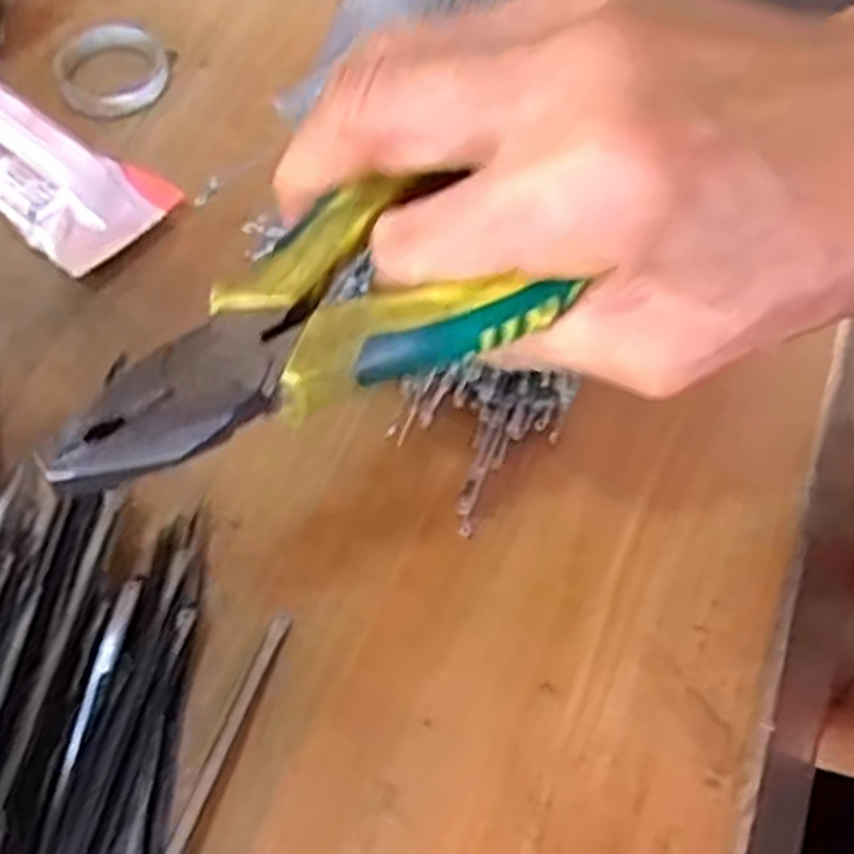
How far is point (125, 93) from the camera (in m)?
0.42
